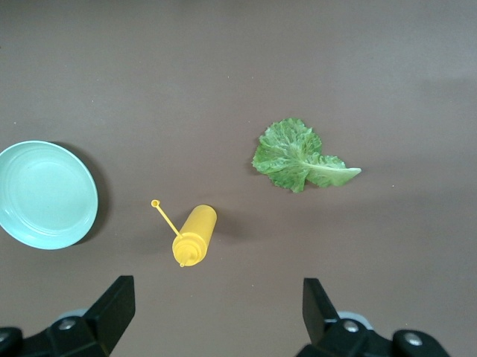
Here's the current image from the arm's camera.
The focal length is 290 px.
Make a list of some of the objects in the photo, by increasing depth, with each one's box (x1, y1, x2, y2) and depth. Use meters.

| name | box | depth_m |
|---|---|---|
| yellow squeeze bottle | [151, 200, 217, 267] | 0.380 |
| green lettuce leaf | [252, 118, 361, 193] | 0.485 |
| light blue plate | [0, 141, 98, 249] | 0.527 |

